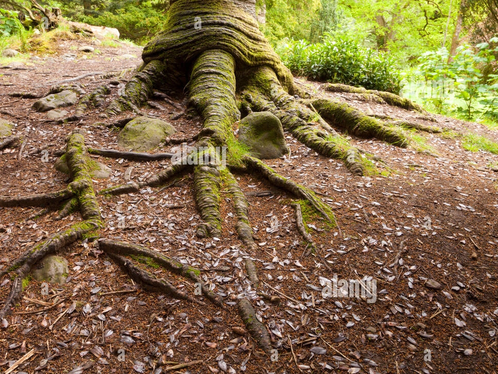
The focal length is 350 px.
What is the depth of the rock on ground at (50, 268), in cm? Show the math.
Edge pixels: (31, 272), (69, 272)
Actual size: about 29.0 cm
Size in pixels = 69 - 31 = 38 px
Depth = focal length * actual size / size in pixels = 350 * 29.0 / 38 = 267.1 cm
